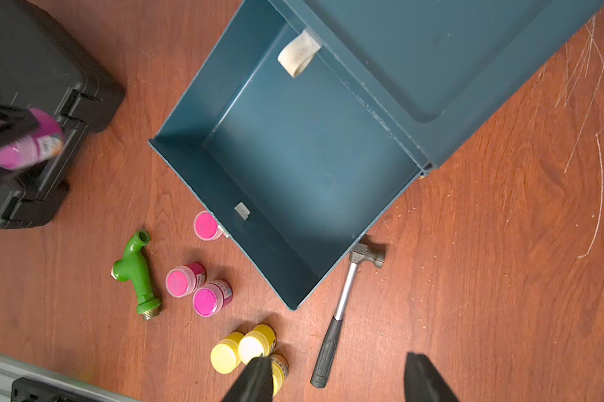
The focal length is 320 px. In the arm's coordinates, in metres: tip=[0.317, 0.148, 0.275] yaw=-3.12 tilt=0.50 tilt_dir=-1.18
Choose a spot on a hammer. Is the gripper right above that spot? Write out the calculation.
Hammer: at (363, 254)
Spot straight below the gripper: (387, 246)
Offset right in the image ≈ -0.025 m
Offset up in the image ≈ -0.007 m
Image right, in the arm's axes = (cos(yaw), sin(yaw)) = (cos(-3.12), sin(-3.12)) = (-1.000, -0.022)
Image up, in the arm's axes = (-sin(yaw), cos(yaw)) = (0.022, -1.000)
Move = offset right × image right + offset up × image up = -0.025 × (-1.000, -0.022) + (-0.007) × (0.022, -1.000) = (0.025, 0.008) m
New position = tip + move = (0.317, 0.148) + (0.025, 0.008) = (0.342, 0.156) m
Length of the move = √(0.025² + 0.008²) = 0.026 m
Lined up (within 0.02 m)? 0.026 ≥ 0.02, so no
